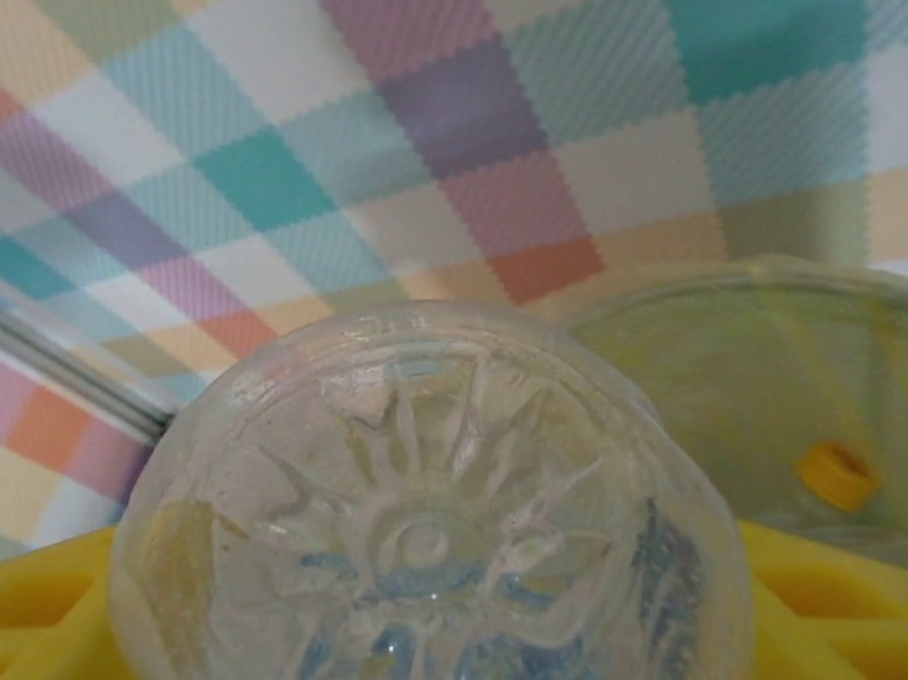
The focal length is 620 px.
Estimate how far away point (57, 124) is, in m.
0.476
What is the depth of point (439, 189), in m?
0.460
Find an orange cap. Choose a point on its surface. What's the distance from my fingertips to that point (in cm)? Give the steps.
Where the fingertips would meet: at (425, 536), depth ~ 9.3 cm
Orange cap: at (835, 474), depth ~ 28.9 cm
Ahead = object depth - fingertip depth = 28.9 - 9.3 = 19.6 cm
Right of the fingertips ~ 19.6 cm
Down from the fingertips ~ 4.6 cm
Total distance = sqrt(ahead**2 + right**2 + down**2) = sqrt(19.6**2 + 19.6**2 + 4.6**2) = 28.1 cm
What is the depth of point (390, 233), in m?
0.509
